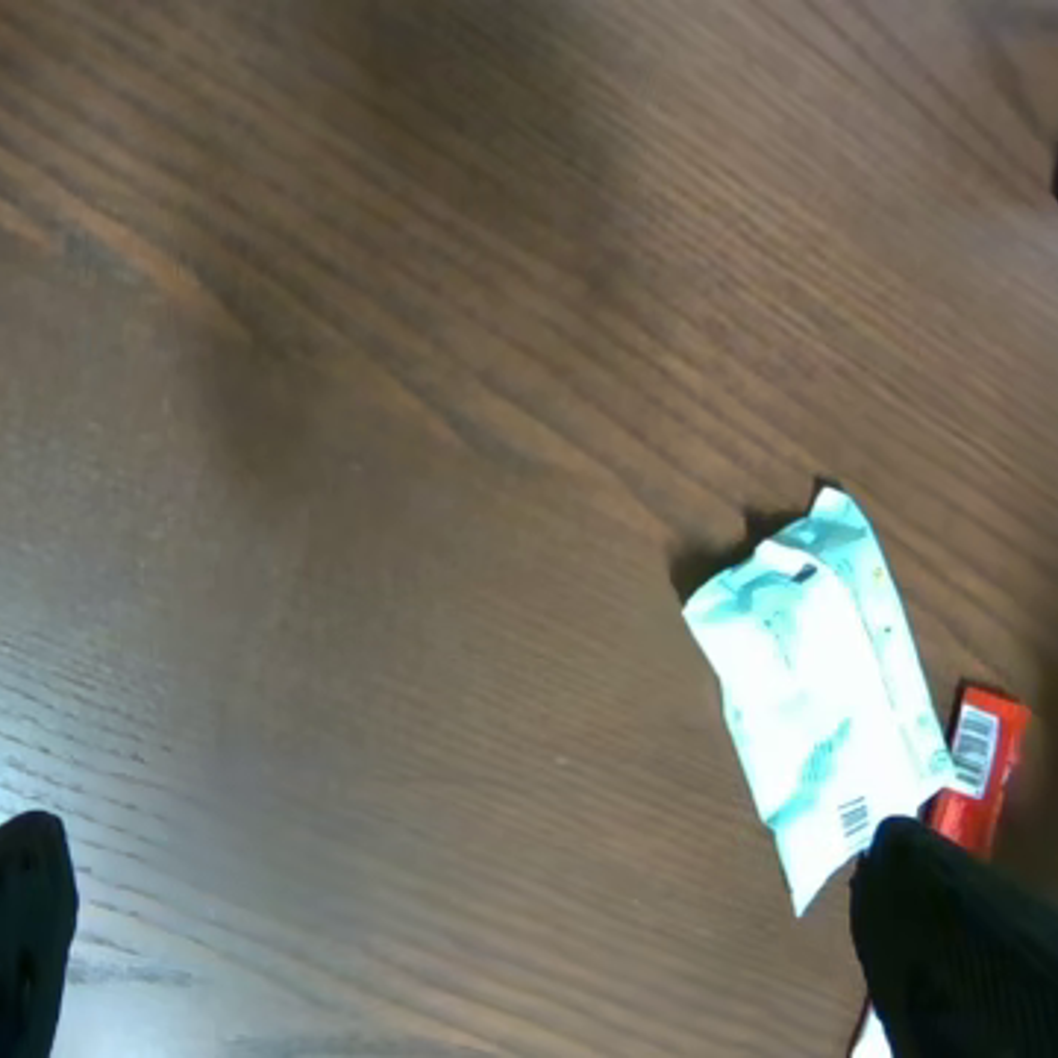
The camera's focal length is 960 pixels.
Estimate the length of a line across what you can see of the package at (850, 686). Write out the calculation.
Real size ≈ 7.3 cm
Opposite edges: (731, 731), (918, 661)
Size in pixels = sqrt((918 - 731)^2 + (731 - 661)^2) = 200 px
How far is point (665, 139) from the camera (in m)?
0.33
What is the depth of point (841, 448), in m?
0.36
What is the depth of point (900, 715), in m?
0.34
